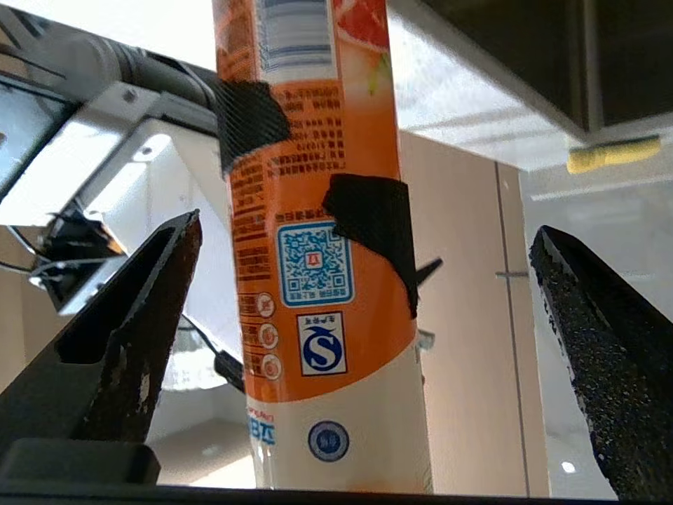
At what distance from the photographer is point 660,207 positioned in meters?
0.621

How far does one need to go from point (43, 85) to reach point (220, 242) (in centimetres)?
17.6

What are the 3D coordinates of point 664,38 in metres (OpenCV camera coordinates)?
(0.355, -0.231, 0.504)

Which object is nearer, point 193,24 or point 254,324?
point 254,324

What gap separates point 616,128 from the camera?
533 millimetres

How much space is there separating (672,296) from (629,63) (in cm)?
31.0

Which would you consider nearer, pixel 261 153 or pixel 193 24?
pixel 261 153

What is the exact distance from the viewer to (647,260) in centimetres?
63.2

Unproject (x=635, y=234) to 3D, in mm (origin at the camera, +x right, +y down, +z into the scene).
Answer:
(412, -25, 638)

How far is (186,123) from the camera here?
43.9 cm

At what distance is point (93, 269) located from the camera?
476mm

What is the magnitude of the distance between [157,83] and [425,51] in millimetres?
314

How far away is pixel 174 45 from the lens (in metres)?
0.226

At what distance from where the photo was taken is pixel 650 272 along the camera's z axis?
0.630 metres

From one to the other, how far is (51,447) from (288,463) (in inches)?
2.70

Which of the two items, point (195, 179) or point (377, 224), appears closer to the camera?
point (377, 224)

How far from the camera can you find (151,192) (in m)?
0.421

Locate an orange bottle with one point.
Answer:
[323, 231]
